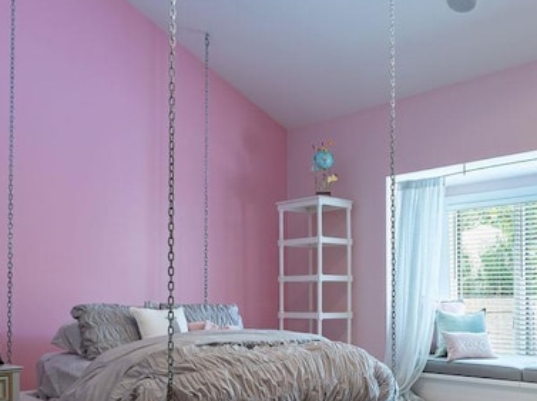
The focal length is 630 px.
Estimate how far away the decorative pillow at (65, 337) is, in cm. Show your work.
Edge pixels: (74, 320), (74, 354)
Physical span ≈ 22.8 cm
Apparent span = 354 − 320 = 34 px
Distance = focal length × physical span / apparent span = 630 × 22.8 / 34 = 422.5 cm
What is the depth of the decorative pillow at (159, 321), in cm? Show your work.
Edge pixels: (135, 322), (187, 321)
Physical span ≈ 35.3 cm
Apparent span = √((187 − 135)² + (322 − 321)²) = 52 px
Distance = focal length × physical span / apparent span = 630 × 35.3 / 52 = 427.7 cm
